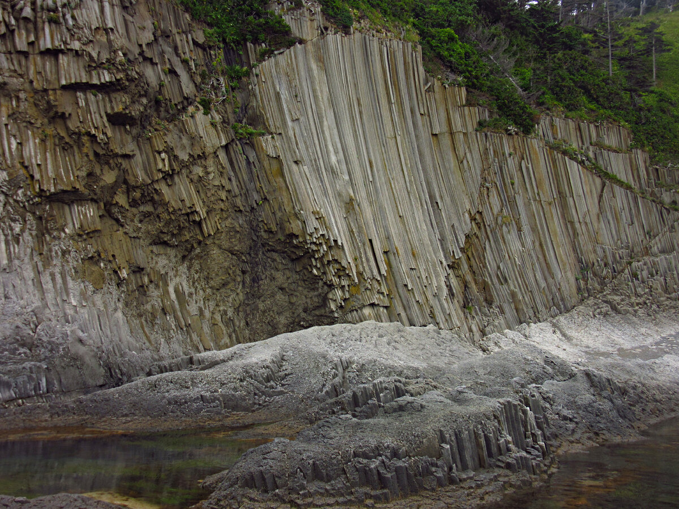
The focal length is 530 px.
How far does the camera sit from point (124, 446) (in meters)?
10.5

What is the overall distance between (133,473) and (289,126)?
11.7m

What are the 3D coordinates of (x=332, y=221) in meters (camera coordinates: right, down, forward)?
(-0.23, -1.06, 17.12)

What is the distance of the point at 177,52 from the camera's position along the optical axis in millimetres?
16906

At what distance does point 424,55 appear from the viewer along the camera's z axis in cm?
2206

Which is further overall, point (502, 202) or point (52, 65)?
point (502, 202)

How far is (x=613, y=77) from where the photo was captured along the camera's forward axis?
29.8 meters

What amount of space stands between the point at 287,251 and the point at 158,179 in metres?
4.59

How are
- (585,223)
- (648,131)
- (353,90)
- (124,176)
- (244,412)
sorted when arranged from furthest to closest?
(648,131) → (585,223) → (353,90) → (124,176) → (244,412)

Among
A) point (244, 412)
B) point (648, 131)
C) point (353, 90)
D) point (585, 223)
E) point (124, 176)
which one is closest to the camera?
point (244, 412)

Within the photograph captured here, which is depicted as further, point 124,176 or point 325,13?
point 325,13

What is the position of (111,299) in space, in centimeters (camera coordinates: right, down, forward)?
(-640, 126, 1483)

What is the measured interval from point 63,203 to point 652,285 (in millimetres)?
21826

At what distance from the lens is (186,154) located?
16.3 meters

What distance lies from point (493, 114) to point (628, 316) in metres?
9.68

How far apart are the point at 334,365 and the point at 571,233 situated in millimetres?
13640

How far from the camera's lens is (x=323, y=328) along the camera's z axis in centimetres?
1580

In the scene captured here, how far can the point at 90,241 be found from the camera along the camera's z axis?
585 inches

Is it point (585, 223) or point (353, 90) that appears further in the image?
point (585, 223)

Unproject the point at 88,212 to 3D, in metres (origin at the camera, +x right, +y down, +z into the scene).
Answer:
(-7.10, -1.18, 14.93)

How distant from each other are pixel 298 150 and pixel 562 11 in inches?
1175

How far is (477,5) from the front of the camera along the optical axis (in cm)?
2922

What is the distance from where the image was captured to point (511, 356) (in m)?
14.6
